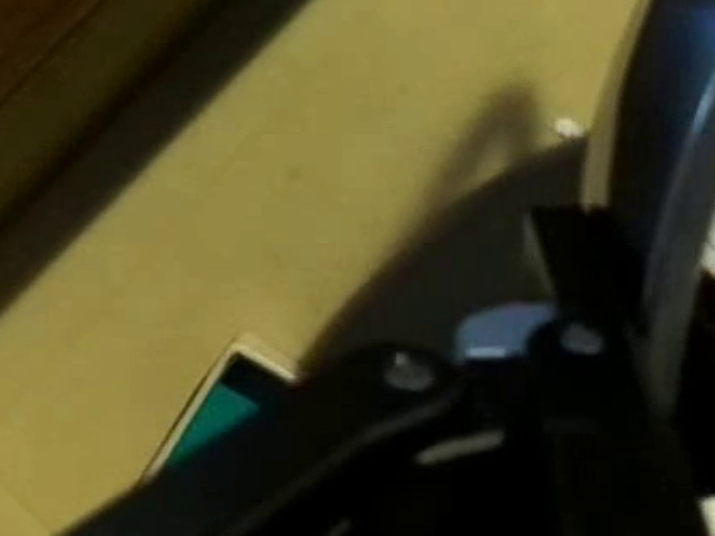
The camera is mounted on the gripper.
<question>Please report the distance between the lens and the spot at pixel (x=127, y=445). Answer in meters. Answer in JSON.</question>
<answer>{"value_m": 0.315}</answer>
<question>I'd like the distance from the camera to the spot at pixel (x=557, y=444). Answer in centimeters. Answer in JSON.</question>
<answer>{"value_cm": 10.5}</answer>
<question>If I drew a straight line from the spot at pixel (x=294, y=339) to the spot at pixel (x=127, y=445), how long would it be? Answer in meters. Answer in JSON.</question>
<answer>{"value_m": 0.050}</answer>
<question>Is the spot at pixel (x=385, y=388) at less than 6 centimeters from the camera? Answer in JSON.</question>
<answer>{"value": false}</answer>
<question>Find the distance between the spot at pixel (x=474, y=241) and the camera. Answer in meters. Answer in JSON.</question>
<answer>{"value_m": 0.304}</answer>
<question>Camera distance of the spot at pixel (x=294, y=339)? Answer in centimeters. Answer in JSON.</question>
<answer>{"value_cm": 30.9}</answer>
